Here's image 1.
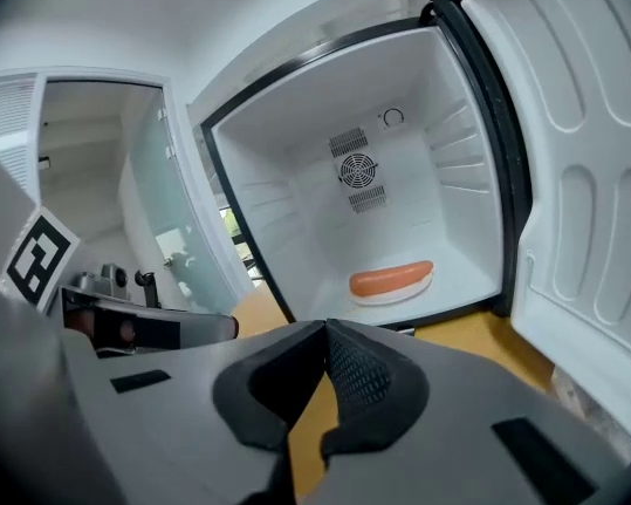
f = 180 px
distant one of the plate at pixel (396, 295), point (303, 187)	point (303, 187)
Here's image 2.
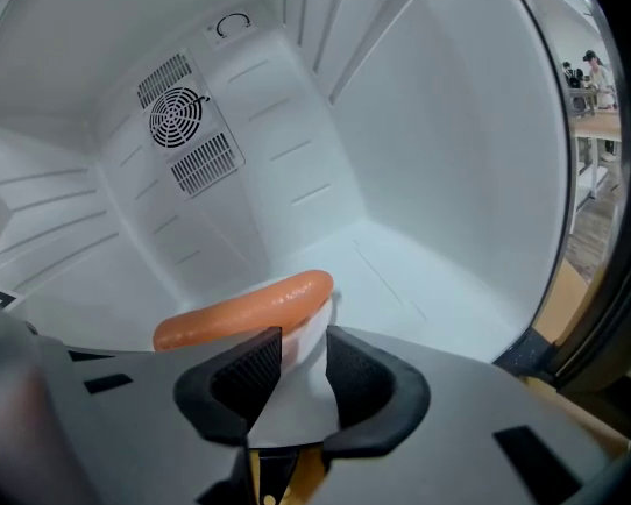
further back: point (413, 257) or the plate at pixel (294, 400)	point (413, 257)
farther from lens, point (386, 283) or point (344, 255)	point (344, 255)
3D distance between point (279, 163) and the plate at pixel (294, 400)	0.233 m
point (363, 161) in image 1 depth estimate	0.370 m
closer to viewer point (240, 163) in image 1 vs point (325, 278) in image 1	point (240, 163) in image 1
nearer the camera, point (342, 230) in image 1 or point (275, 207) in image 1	point (275, 207) in image 1
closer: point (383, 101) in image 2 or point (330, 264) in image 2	point (383, 101) in image 2
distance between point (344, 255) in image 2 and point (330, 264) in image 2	0.019 m
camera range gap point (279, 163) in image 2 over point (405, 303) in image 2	0.082 m
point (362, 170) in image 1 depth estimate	0.378 m
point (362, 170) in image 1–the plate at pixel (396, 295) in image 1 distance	0.290 m
